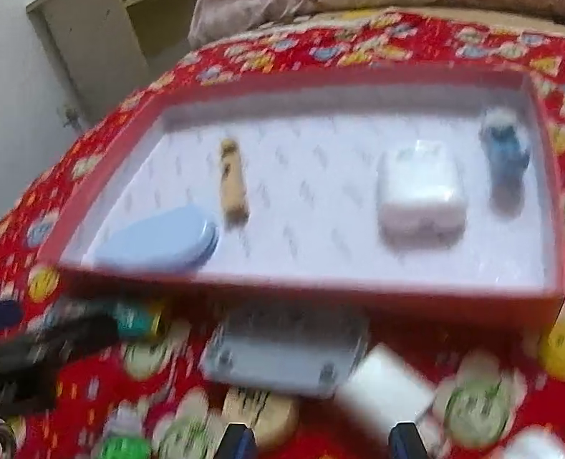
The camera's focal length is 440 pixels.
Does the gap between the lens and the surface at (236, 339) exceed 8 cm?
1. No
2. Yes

2. Yes

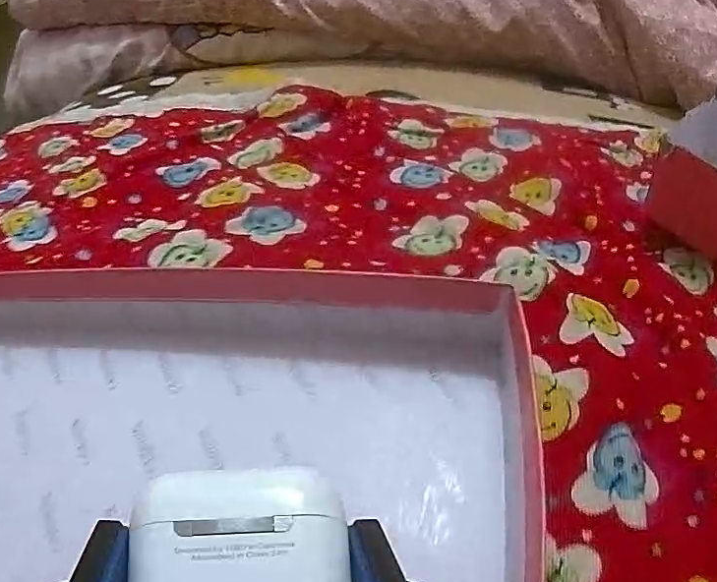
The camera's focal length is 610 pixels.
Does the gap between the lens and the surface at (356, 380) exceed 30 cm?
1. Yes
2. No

2. No

